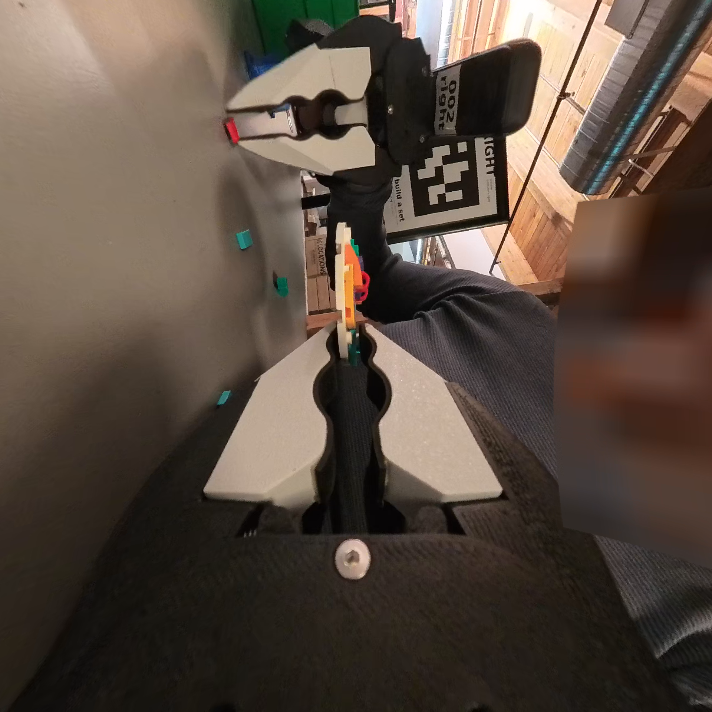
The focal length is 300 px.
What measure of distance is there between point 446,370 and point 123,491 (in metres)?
0.304

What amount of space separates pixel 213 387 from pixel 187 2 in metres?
0.180

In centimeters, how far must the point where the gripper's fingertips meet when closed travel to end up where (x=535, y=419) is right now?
22.6

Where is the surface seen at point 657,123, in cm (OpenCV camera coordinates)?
(248.5, -191.9, 246.4)

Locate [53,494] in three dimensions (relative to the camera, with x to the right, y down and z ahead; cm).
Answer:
(-5.3, 2.4, 5.2)

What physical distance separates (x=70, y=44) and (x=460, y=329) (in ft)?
1.171

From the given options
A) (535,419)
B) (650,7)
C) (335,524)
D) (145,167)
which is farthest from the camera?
(650,7)

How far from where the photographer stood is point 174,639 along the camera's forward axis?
0.137ft

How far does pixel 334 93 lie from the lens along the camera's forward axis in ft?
0.626

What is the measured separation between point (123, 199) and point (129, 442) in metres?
0.063

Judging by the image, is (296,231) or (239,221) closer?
(239,221)

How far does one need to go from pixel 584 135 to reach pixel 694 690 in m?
3.111

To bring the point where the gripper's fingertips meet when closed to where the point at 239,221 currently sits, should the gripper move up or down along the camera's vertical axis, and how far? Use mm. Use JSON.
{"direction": "up", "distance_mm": 59}

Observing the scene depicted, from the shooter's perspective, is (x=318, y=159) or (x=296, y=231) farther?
(x=296, y=231)

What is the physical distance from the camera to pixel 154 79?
102mm

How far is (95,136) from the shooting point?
0.073 m

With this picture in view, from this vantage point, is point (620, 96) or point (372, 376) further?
point (620, 96)

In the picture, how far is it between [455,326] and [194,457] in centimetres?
34.8

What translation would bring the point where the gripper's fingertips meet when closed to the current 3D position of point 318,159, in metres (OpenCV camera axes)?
(-0.025, -0.116, 0.048)

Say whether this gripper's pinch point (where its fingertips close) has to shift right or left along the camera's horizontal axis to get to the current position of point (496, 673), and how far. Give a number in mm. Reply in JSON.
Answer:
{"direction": "right", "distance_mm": 18}

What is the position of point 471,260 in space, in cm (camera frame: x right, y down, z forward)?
(185.6, -153.5, 478.3)

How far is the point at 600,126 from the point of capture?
2.058 meters

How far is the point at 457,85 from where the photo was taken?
0.683 feet

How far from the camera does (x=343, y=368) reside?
304mm

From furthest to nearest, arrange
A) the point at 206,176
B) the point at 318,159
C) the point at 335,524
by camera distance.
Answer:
the point at 335,524 > the point at 318,159 > the point at 206,176

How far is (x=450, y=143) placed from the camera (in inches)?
25.61

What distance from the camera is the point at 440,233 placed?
698mm
